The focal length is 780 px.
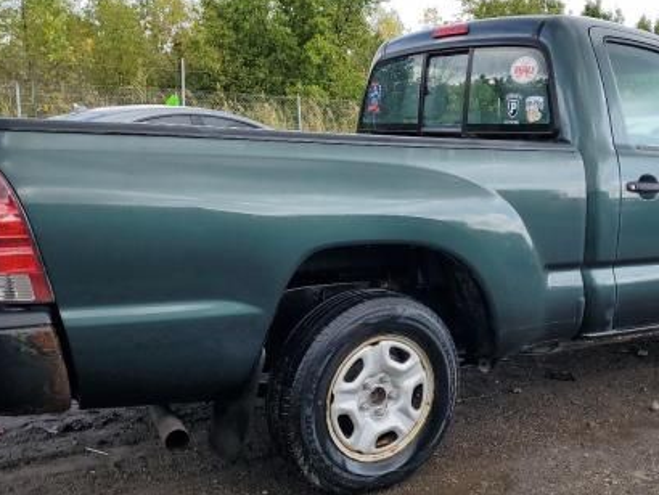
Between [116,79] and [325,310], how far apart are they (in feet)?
95.0

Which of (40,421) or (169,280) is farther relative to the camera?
(40,421)

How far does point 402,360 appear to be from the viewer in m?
3.01

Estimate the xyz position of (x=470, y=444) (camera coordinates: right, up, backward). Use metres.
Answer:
(0.64, -0.90, -3.51)

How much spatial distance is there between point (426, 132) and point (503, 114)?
591 millimetres

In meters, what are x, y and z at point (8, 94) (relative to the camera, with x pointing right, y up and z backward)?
(-6.06, 2.91, -15.53)

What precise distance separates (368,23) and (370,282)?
22621mm

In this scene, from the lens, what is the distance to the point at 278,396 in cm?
282

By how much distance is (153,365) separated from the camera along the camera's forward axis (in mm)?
2535

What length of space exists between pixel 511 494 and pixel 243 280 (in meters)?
1.39

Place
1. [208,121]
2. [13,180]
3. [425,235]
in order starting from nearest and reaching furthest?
[13,180] < [425,235] < [208,121]

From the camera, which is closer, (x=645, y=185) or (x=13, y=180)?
(x=13, y=180)

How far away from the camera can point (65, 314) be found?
239 centimetres

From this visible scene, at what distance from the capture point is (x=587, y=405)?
398 cm

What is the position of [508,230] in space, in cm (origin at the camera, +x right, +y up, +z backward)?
(72, 7, -307)

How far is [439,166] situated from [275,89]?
22.0m

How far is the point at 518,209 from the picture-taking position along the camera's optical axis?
3115 millimetres

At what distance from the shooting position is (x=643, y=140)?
11.7 feet

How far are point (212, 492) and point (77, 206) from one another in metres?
1.34

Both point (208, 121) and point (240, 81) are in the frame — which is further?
point (240, 81)

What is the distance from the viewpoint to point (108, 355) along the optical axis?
2465 millimetres

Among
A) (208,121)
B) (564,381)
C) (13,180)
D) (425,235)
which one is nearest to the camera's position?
(13,180)

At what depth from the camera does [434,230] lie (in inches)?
115
